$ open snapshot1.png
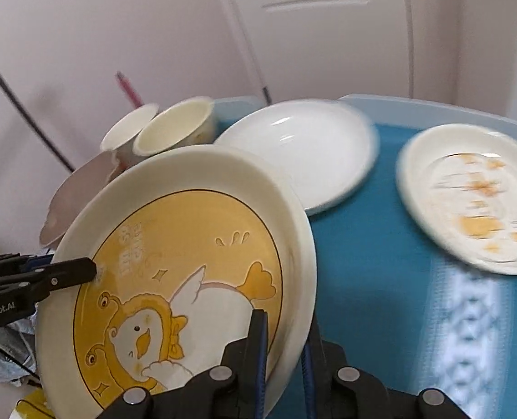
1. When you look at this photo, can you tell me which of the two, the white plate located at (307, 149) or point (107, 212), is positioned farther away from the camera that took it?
the white plate located at (307, 149)
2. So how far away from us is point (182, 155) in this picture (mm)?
169 millimeters
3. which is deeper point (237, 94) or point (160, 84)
point (237, 94)
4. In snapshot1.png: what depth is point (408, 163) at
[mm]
216 millimeters
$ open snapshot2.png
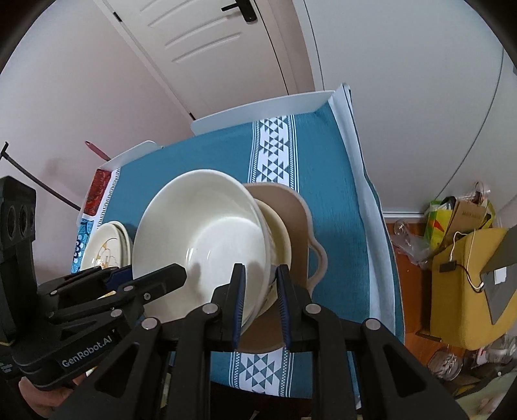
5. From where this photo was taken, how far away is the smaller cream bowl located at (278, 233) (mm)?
142 millimeters
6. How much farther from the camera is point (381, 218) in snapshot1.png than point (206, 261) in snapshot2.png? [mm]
64 millimeters
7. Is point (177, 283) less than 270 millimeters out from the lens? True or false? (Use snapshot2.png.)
true
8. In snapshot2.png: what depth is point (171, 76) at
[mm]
986 millimeters
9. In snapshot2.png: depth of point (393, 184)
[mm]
594 millimeters
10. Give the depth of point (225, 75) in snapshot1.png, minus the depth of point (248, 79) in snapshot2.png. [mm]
174 millimeters
